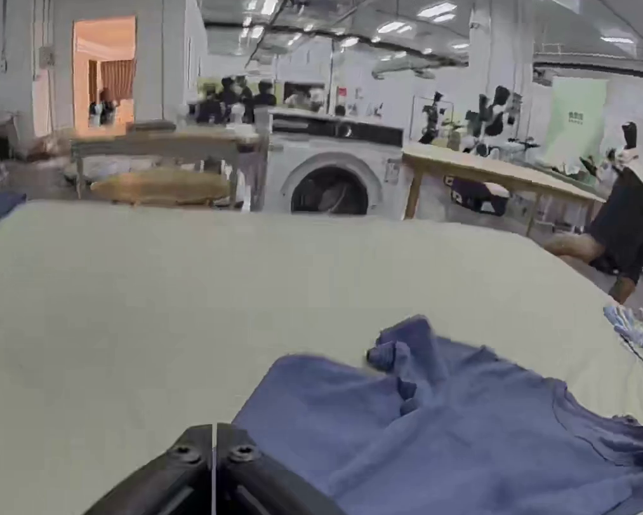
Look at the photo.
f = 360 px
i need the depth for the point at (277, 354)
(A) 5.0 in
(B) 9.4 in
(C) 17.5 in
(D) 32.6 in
C
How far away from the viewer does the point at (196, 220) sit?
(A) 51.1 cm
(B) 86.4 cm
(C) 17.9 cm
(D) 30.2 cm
B
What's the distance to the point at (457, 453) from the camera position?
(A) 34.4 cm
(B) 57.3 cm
A
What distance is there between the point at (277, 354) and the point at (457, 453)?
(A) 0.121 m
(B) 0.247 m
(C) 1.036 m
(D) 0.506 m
B
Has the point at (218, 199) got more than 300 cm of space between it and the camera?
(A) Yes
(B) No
B
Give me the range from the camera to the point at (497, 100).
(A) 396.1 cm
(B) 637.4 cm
A
